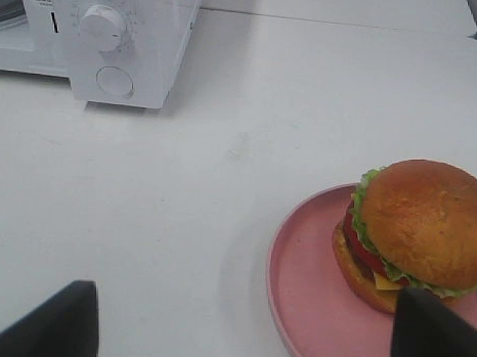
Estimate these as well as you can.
Is the burger @ <421, 234> less than 170 millimetres from where the fingers end? Answer: no
What lateral offset do the fingertips have to make up to be aligned with the round pink plate @ <323, 309>? Reply in plain English. Answer: 58 millimetres to the right.
Suppose you drive the end effector forward by 100 millimetres. Would you still come up short of the round pink plate @ <323, 309>? Answer: yes
